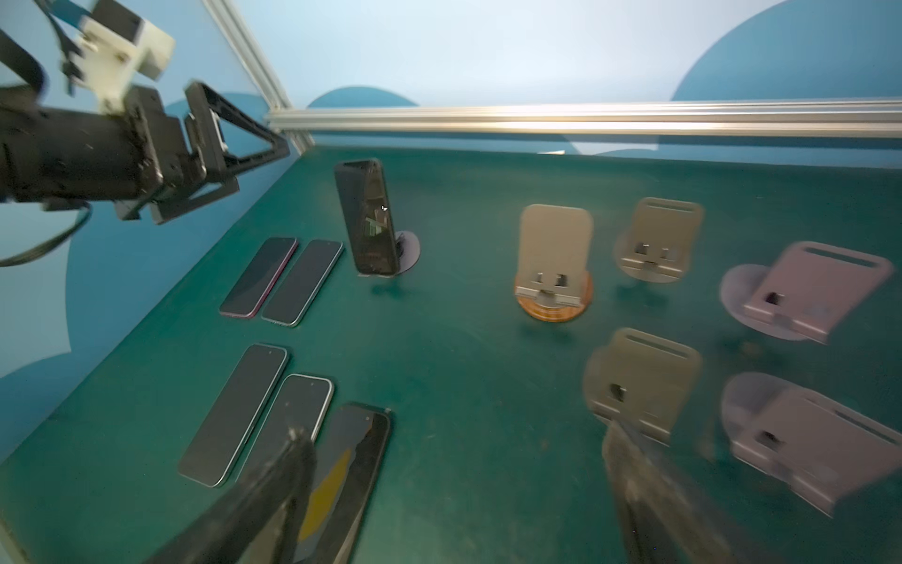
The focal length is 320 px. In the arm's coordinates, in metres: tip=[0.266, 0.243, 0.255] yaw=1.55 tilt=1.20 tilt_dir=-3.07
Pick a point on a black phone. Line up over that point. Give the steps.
Black phone: at (358, 175)
Spot straight below the gripper: (512, 518)
Gap right in the picture ≈ -0.141 m
Gap up in the picture ≈ 0.315 m
Picture right, in the arm's axes = (cos(yaw), sin(yaw)) = (cos(1.55), sin(1.55)) = (0.021, 1.000)
Picture up, in the arm's axes = (-sin(yaw), cos(yaw)) = (-1.000, 0.021)
Move = gap right × picture right + gap up × picture up = -0.141 × (0.021, 1.000) + 0.315 × (-1.000, 0.021) = (-0.318, -0.134) m
Target = tip + move = (0.266, 0.243) + (-0.318, -0.134) = (-0.052, 0.109) m
Distance to move = √((-0.318)² + (-0.134)²) = 0.345 m
Lined up already (within 0.02 m)? 0.345 ≥ 0.02, so no
